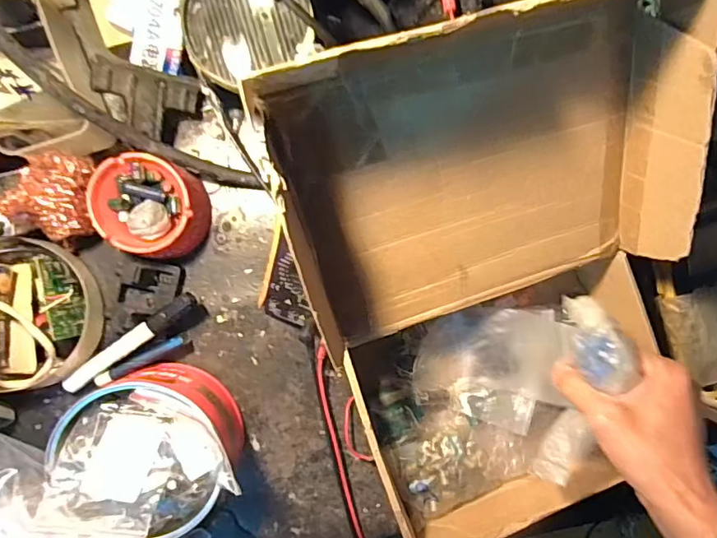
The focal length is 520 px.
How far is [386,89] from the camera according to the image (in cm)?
32.2

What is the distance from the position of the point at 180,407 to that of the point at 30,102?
25.6 centimetres

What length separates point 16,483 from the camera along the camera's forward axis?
0.44 m

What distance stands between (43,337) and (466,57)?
1.254 ft

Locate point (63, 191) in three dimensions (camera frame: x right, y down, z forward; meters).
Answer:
(-0.227, -0.058, 0.434)

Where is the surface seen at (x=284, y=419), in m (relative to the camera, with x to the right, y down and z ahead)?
(-0.068, 0.143, 0.483)

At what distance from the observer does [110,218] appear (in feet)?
1.47

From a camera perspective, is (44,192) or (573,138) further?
(44,192)

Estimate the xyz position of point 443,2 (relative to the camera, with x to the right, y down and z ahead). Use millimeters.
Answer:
(77, -228, 471)

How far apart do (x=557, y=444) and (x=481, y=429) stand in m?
0.11

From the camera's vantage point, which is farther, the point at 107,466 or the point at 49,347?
the point at 49,347

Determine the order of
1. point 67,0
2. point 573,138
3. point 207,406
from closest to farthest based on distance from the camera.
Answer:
point 573,138 < point 207,406 < point 67,0

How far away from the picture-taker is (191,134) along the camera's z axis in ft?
1.62

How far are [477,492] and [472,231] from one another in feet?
0.82

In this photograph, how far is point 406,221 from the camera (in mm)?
366

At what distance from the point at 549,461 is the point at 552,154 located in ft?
0.74

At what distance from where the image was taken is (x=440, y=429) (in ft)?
1.52

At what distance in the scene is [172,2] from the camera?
0.42 m

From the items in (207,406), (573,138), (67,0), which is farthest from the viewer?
(67,0)

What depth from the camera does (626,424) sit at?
0.33 meters

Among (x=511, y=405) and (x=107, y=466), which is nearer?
(x=107, y=466)

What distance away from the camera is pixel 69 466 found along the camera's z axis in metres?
0.38

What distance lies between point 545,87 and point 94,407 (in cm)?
40.5
